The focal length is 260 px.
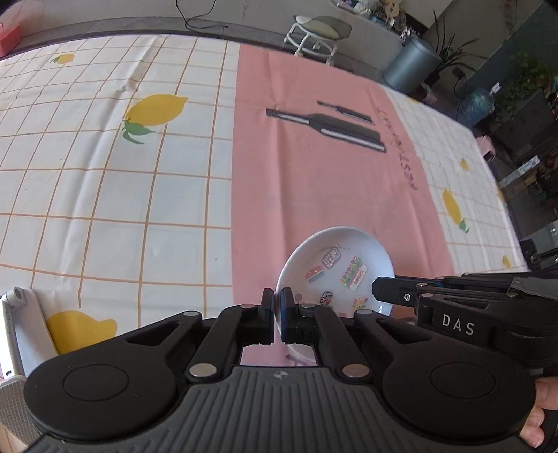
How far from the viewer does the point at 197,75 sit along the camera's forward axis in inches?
10.92

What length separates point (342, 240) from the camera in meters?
0.182

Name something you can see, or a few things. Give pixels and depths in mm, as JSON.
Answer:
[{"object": "stool", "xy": [317, 35], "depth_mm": 1029}, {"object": "small white bowl", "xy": [345, 251], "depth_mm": 186}, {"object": "grey bin", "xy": [408, 66], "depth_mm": 1270}, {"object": "lemon-print checked tablecloth", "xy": [104, 174], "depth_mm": 191}]

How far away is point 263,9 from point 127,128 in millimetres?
1428

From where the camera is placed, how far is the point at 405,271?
0.875 feet

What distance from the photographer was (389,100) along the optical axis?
0.433 metres

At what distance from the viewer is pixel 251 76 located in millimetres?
310

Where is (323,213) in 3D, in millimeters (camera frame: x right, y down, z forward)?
(43, -19, 256)

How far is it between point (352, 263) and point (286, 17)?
5.159 ft

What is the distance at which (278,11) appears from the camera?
1.078 metres

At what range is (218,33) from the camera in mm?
1050

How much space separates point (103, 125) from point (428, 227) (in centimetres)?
41.2

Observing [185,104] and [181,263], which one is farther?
[185,104]

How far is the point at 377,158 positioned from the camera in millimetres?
327

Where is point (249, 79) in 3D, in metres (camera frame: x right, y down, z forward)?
(-0.041, -0.205, 0.305)

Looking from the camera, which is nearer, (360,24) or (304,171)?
(304,171)

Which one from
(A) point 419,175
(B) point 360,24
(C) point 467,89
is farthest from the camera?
(C) point 467,89

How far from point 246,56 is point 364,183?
0.260 metres
